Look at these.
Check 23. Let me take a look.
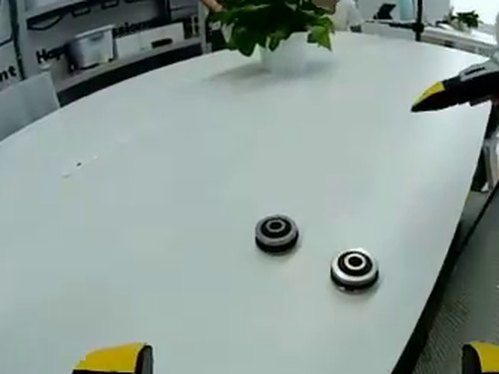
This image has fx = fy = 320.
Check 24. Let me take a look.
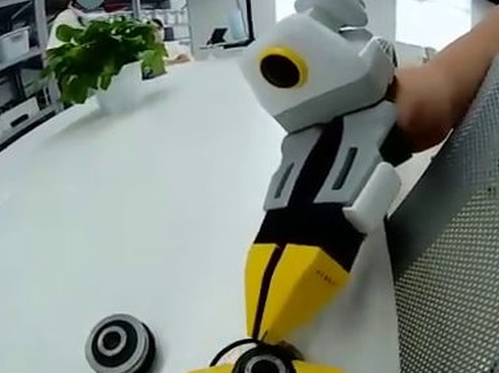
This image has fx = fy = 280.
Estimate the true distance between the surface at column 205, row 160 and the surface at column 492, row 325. Just about 0.332 m.
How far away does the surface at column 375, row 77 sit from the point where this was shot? Roughly 0.126 m.
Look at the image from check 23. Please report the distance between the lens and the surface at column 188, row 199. Maybe 0.410 m.
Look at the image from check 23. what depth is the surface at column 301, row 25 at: It's about 0.802 m away.
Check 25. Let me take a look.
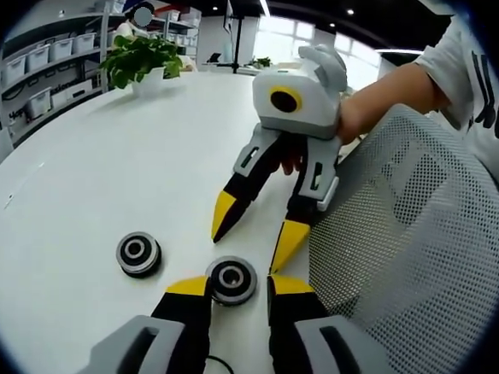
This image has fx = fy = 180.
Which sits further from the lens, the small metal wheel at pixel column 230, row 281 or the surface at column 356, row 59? My answer is the surface at column 356, row 59.
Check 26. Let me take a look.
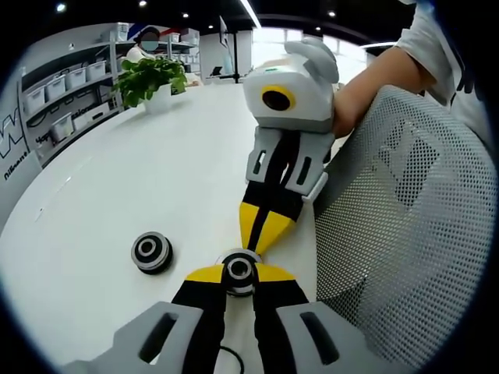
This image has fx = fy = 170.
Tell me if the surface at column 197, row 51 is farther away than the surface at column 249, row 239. yes
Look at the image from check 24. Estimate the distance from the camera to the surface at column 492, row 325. Depth: 0.096 m.
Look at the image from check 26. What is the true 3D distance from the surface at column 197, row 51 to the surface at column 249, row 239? About 4.780 m apart.
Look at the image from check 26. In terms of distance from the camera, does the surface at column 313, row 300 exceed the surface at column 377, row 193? no
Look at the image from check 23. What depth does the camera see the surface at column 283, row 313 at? It's about 0.253 m away.
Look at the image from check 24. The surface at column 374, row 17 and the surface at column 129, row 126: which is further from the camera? The surface at column 374, row 17 lies farther out.
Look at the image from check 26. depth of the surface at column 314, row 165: About 0.131 m.
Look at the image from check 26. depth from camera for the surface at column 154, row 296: 0.110 m, roughly.
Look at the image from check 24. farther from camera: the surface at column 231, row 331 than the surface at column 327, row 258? yes
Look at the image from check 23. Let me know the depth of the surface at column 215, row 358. It's roughly 0.225 m from the lens.
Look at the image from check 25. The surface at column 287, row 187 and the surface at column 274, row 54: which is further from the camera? The surface at column 274, row 54, by depth.
